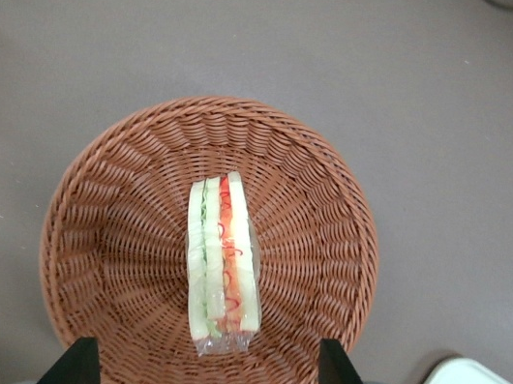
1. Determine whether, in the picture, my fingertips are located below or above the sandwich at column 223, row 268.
Below
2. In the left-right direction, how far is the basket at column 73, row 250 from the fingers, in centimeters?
Left by 13.5 cm
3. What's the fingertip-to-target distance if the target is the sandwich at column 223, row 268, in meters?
About 0.114 m
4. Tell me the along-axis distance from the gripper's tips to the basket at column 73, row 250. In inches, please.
About 6.8 in
